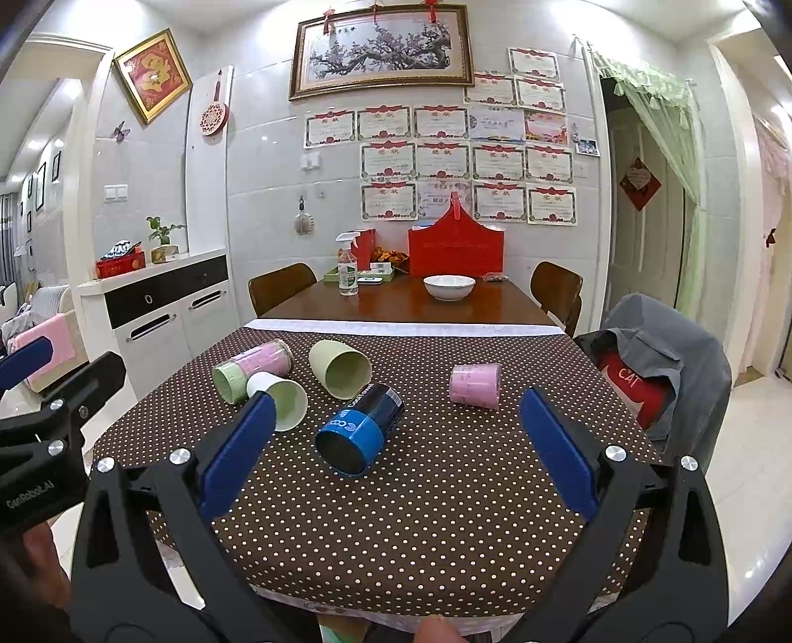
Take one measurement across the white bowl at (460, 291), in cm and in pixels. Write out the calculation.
Actual span ~ 14.6 cm
Opposite edges: (426, 288), (472, 288)
Span in the image = 472 - 426 = 46 px
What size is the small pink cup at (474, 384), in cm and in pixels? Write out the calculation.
Actual span ~ 5.9 cm
Opposite edges: (473, 406), (476, 364)
Span in the image = sqrt((476 - 473)**2 + (406 - 364)**2) = 42 px
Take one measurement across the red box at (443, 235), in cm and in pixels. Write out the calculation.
Actual span ~ 41.6 cm
Opposite edges: (408, 235), (504, 235)
Span in the image = 504 - 408 = 96 px
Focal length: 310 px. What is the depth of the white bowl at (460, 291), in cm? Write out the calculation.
Depth = focal length * actual span / span in the image = 310 * 14.6 / 46 = 98.4 cm
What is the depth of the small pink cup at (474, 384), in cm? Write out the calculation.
Depth = focal length * actual span / span in the image = 310 * 5.9 / 42 = 43.5 cm
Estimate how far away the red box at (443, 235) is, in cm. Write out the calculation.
Depth = focal length * actual span / span in the image = 310 * 41.6 / 96 = 134.3 cm
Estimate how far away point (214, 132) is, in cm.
134.5
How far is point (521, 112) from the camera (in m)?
1.215
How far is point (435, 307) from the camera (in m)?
0.889
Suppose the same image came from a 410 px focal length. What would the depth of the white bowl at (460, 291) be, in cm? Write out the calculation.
Depth = focal length * actual span / span in the image = 410 * 14.6 / 46 = 130.1 cm
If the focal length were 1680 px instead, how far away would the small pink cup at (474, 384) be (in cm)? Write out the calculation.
Depth = focal length * actual span / span in the image = 1680 * 5.9 / 42 = 236.0 cm
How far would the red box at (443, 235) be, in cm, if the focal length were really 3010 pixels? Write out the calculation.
Depth = focal length * actual span / span in the image = 3010 * 41.6 / 96 = 1304.3 cm
